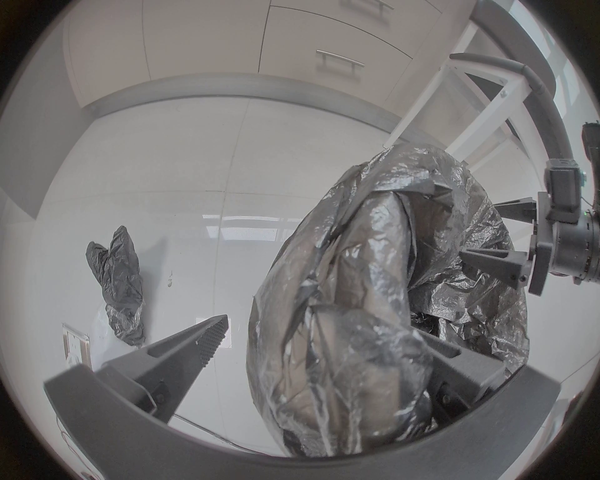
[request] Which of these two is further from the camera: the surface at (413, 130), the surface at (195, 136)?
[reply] the surface at (413, 130)
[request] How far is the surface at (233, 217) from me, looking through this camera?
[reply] 29.2 centimeters
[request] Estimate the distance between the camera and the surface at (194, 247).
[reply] 25.4 centimeters
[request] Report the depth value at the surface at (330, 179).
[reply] 39.1 centimeters
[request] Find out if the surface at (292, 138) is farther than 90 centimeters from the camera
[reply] nope
